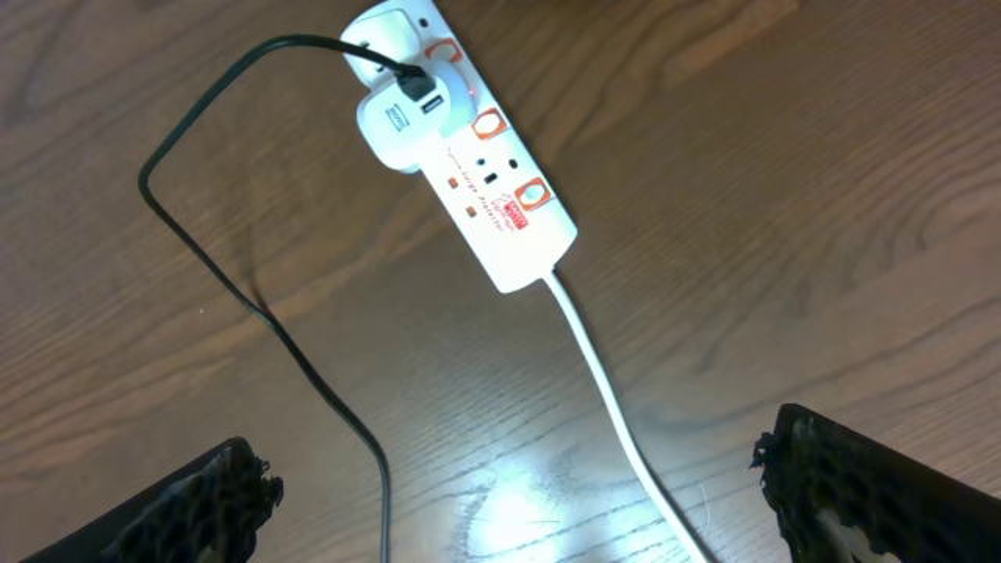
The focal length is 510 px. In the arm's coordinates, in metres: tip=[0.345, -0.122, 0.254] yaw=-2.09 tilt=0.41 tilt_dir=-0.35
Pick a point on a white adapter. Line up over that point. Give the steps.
White adapter: pixel (449, 138)
Spot straight below the gripper: (526, 320)
Error right in the image: about -0.049 m
Error up in the image: about 0.120 m
Image right, in the arm's axes = (cos(yaw), sin(yaw)) = (cos(-2.09), sin(-2.09)) = (-0.496, -0.868)
Image up, in the arm's axes = (-sin(yaw), cos(yaw)) = (0.868, -0.496)
Move = error right * image right + error up * image up = -0.049 * (-0.496, -0.868) + 0.120 * (0.868, -0.496) = (0.128, -0.017) m
Target = tip + move = (0.345, -0.122) + (0.128, -0.017) = (0.473, -0.139) m
Distance to move = sqrt(0.128^2 + (-0.017)^2) = 0.129 m
Already lined up (within 0.02 m)? 0.129 >= 0.02, so no
